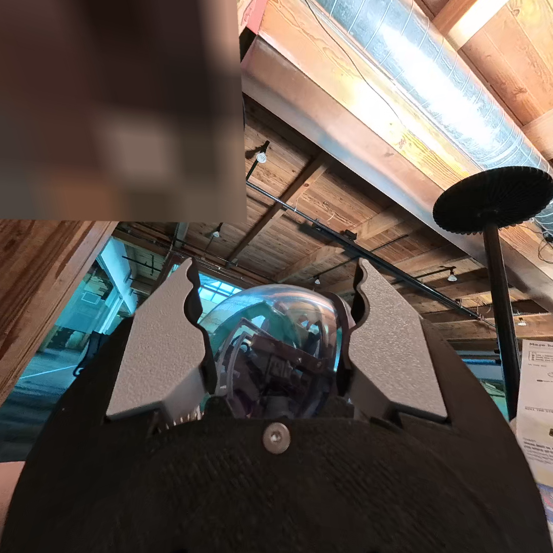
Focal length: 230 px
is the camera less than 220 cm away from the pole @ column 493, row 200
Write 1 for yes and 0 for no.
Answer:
1
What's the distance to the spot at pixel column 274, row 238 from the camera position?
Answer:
Approximately 461 cm.
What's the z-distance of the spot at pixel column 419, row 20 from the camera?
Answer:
117 cm from the camera.
